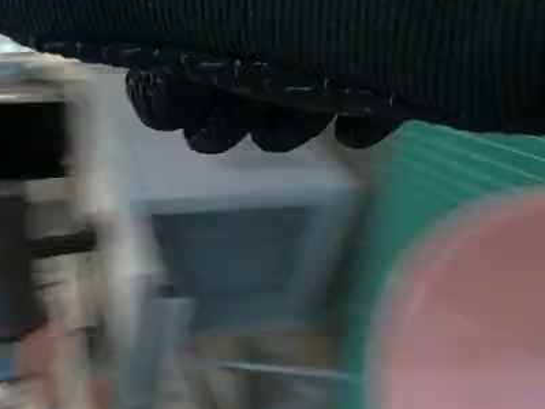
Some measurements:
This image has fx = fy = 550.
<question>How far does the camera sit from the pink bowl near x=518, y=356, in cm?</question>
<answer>18.0 cm.</answer>
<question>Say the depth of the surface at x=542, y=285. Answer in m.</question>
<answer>0.170 m.</answer>
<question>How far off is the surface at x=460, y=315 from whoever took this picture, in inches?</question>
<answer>7.3 in.</answer>
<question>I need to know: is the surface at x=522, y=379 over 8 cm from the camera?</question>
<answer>Yes.</answer>
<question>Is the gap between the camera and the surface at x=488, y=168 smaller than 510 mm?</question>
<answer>Yes.</answer>
